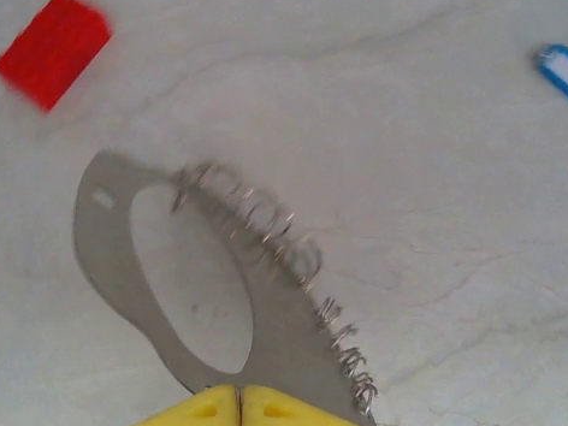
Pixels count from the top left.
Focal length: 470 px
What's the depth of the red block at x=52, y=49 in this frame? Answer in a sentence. The photo places the red block at x=52, y=49 at a depth of 0.250 metres.
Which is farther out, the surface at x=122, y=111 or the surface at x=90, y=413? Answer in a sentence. Given the surface at x=122, y=111 and the surface at x=90, y=413, the farther one from the lens is the surface at x=122, y=111.
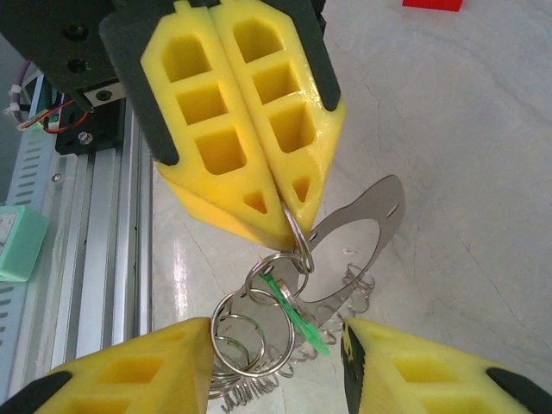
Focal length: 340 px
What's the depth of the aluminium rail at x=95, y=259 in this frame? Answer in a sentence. The photo places the aluminium rail at x=95, y=259 at a depth of 0.297 metres.
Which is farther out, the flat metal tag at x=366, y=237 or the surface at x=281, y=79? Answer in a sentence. Given the flat metal tag at x=366, y=237 and the surface at x=281, y=79, the farther one from the lens is the flat metal tag at x=366, y=237.
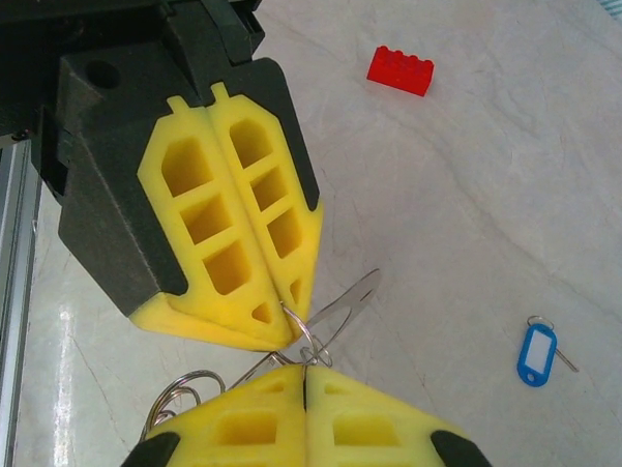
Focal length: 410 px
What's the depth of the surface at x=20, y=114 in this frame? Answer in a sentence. The photo places the surface at x=20, y=114 at a depth of 0.088 metres.
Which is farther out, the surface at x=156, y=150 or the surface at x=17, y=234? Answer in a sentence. Given the surface at x=156, y=150 and the surface at x=17, y=234, the farther one from the lens is the surface at x=17, y=234.
